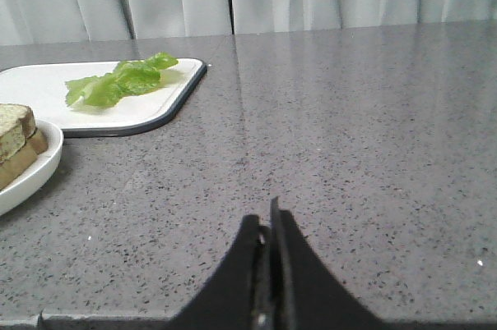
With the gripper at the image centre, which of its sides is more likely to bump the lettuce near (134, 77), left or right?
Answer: left
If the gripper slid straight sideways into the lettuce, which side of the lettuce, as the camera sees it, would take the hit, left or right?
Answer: right
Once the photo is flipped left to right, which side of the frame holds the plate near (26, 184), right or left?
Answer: right
